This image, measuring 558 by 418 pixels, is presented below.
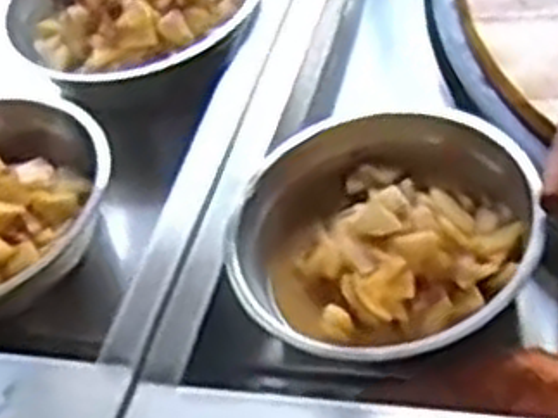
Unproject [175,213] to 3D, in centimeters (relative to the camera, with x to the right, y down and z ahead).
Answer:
(-8.1, 0.3, 88.9)

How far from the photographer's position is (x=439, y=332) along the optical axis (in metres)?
0.790

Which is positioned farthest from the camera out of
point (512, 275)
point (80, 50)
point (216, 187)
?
point (80, 50)

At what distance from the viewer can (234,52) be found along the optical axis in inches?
40.67

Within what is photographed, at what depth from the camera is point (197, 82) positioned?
106.3 cm

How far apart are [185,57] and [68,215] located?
0.199 meters

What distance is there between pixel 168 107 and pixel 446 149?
1.028 ft

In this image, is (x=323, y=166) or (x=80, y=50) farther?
(x=80, y=50)

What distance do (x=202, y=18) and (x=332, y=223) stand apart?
0.922 ft

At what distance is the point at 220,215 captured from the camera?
0.857 m

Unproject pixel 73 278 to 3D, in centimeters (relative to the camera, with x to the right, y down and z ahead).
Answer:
(-17.4, 5.9, 97.5)

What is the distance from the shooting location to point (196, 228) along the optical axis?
0.858m

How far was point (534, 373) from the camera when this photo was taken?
0.733 meters

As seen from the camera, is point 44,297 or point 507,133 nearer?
point 507,133

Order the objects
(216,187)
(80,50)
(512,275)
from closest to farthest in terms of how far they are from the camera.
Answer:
1. (512,275)
2. (216,187)
3. (80,50)

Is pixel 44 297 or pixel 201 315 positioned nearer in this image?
pixel 201 315

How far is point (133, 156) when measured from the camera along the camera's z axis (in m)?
1.064

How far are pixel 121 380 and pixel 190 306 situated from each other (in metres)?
0.070

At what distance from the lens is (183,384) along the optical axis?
0.789 metres

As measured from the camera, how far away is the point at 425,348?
76.4 centimetres

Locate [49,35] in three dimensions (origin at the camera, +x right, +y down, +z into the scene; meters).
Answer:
(-0.223, -0.170, 1.104)

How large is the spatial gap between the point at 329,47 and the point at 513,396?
0.449m

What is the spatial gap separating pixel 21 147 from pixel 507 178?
0.425 metres
